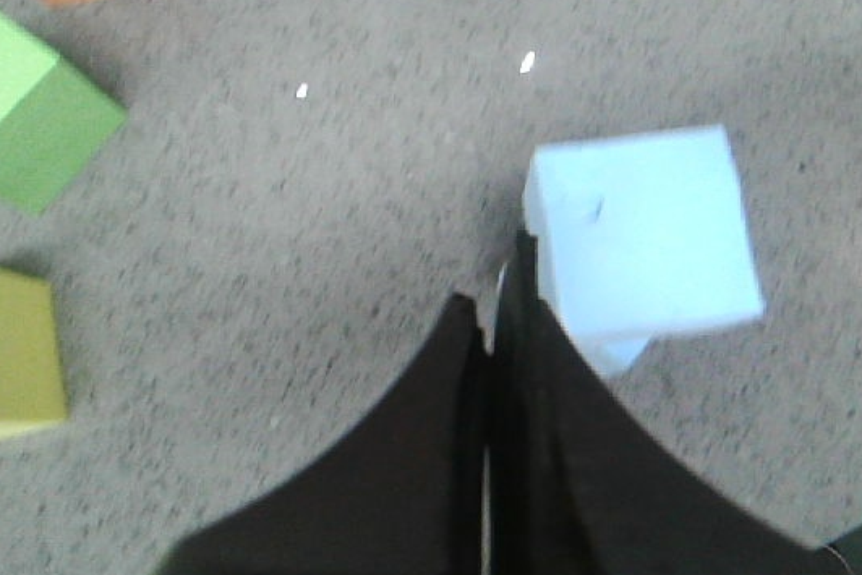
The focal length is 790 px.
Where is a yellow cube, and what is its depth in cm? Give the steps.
Position in the image: (23, 365)
Edge pixels: (25, 277), (25, 431)
Apparent size = 431 - 277 = 154 px
Real size: about 6.1 cm
Distance from the camera = focal length * real size / apparent size = 790 * 6.1 / 154 = 31.3 cm
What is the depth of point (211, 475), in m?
0.321
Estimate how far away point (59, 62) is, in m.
0.307
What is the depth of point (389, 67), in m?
0.377
